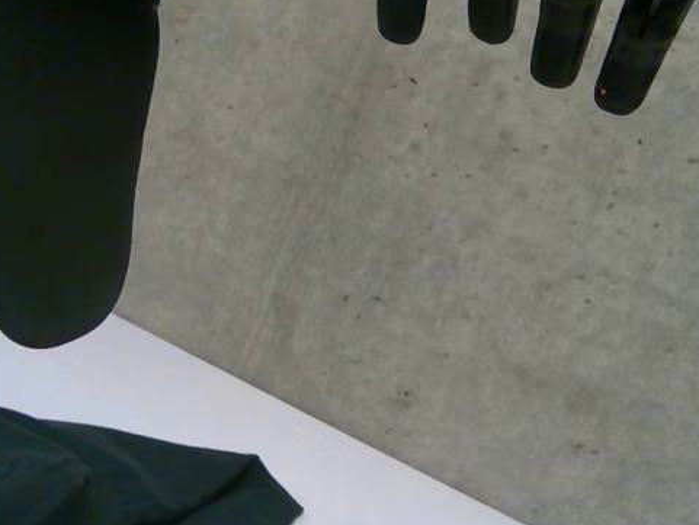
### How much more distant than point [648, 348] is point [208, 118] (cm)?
~14.3 centimeters

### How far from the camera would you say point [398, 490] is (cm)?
~62.3 centimeters

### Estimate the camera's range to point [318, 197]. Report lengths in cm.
~71.4 centimeters

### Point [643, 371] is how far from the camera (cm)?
~61.3 centimeters

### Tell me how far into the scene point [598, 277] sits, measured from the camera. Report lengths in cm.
~62.3 centimeters

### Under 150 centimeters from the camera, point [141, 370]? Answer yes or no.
Yes

